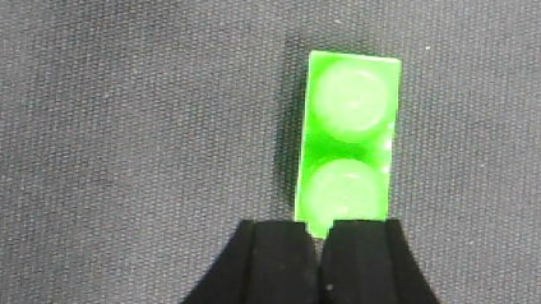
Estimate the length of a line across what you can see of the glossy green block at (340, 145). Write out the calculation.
Real size ≈ 3.0 cm
Edges: (302, 142), (391, 150)
Apparent size = √((391 - 302)² + (150 - 142)²) = 89 px
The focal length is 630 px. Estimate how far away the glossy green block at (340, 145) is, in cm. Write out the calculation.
Depth = focal length · real size / apparent size = 630 · 3.0 / 89 = 21.2 cm
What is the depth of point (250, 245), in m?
0.100
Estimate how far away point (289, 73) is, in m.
0.246
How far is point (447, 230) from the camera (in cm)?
24.5
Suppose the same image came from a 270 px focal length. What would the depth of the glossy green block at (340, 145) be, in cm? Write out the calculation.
Depth = focal length · real size / apparent size = 270 · 3.0 / 89 = 9.1 cm
